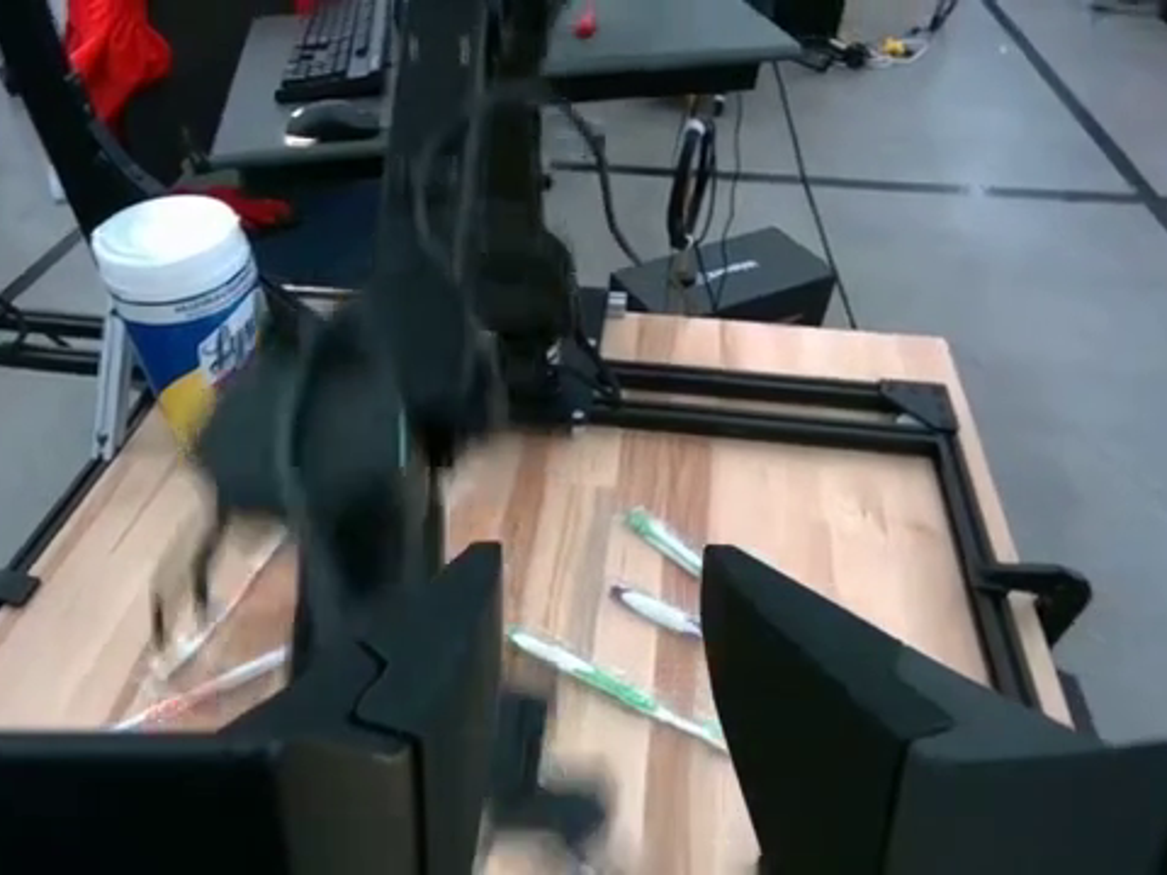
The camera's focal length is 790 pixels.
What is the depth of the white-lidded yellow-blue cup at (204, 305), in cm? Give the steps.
Actual size ≈ 10.6 cm
Edges: (131, 339), (259, 281)
Apparent size = √((259 − 131)² + (339 − 281)²) = 141 px
Depth = focal length × actual size / apparent size = 790 × 10.6 / 141 = 59.4 cm
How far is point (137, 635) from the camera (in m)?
0.578
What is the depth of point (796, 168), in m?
2.931
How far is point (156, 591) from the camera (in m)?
0.606
